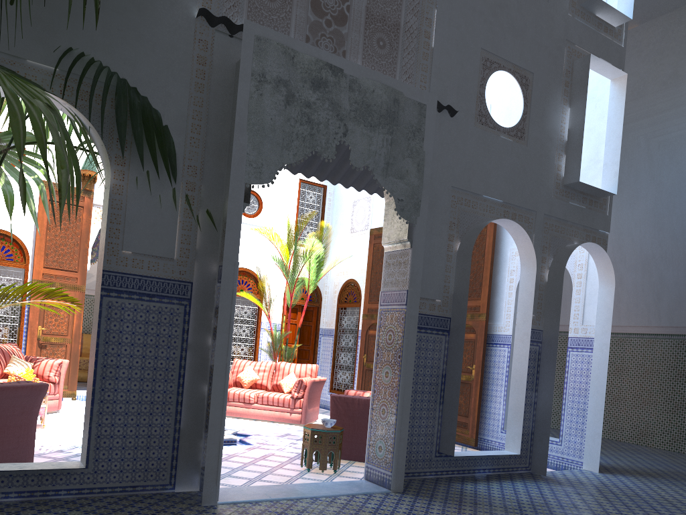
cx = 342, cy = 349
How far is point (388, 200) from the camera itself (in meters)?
3.68

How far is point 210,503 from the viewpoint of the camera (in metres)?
2.90

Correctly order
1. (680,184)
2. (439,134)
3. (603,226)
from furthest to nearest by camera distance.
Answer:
(680,184) → (603,226) → (439,134)

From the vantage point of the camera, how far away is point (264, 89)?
2930mm

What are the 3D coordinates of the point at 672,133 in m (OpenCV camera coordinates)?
(3.87, -2.55, 6.89)

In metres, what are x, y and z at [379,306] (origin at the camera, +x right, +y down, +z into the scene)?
(0.23, -0.28, 3.73)

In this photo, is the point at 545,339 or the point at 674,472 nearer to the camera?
the point at 545,339

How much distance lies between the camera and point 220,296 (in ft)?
9.42

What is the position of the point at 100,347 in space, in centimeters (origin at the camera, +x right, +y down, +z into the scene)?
(-118, -1, 286)

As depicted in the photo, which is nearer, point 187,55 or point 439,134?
point 187,55

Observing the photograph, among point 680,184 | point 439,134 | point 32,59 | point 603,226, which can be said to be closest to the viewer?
point 32,59

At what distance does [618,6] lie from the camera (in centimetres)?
485

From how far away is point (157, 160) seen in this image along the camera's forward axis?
9.69ft

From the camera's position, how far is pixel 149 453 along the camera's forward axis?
301cm

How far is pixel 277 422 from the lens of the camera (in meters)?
6.84

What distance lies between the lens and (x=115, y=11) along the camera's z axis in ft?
9.24

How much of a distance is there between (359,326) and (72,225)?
378cm

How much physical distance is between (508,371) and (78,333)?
4946 mm

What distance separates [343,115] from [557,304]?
89.4 inches

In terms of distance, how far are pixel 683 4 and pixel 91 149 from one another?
7315 mm

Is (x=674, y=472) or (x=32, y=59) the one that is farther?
(x=674, y=472)

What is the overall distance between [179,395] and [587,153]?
165 inches

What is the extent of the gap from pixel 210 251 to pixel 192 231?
0.46 feet
